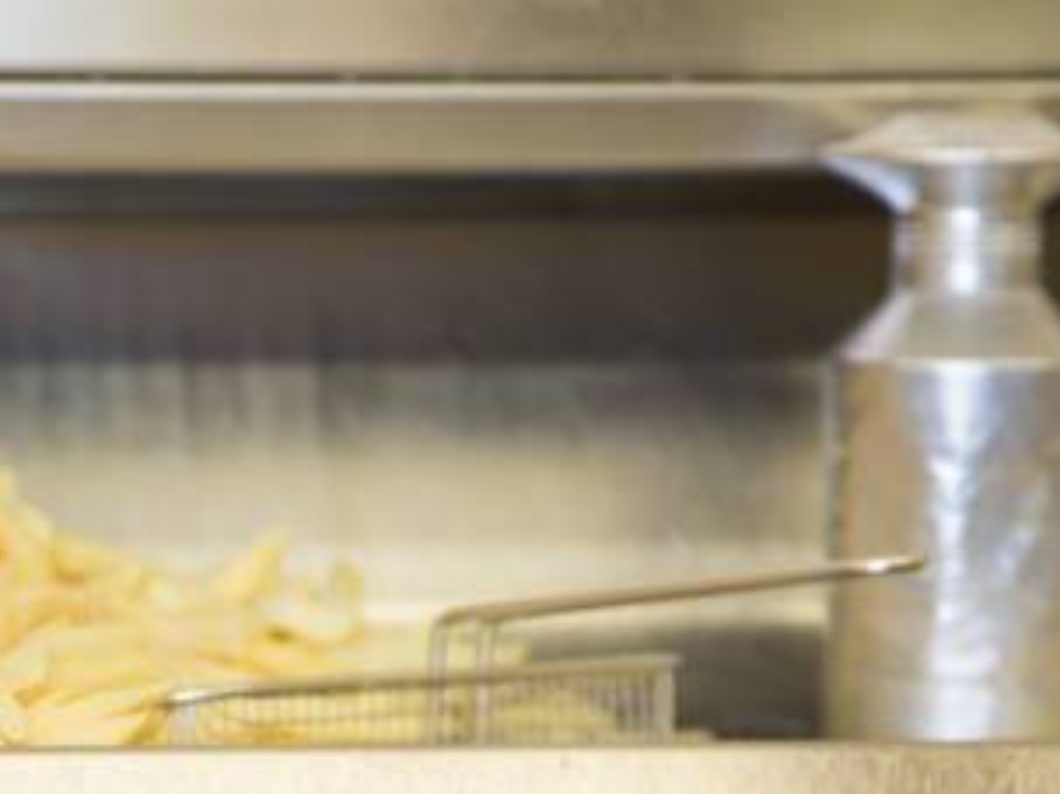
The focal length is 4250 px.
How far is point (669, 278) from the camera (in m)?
1.652
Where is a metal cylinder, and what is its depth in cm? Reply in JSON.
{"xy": [967, 449], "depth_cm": 134.7}
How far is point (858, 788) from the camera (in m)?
1.133
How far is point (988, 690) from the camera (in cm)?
133.7
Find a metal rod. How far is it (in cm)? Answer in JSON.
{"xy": [680, 589], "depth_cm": 130.6}
